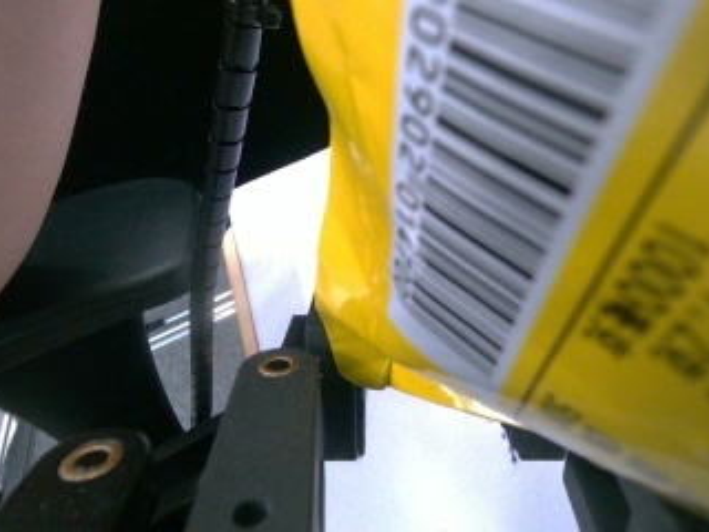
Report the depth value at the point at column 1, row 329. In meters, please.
0.207 m.
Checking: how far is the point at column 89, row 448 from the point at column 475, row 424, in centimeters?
15.5 cm.
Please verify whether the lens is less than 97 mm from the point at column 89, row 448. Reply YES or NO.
YES.
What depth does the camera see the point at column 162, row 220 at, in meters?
0.236 m.
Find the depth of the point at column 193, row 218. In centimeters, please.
23.8 cm.
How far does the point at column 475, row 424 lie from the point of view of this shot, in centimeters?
18.9 cm.
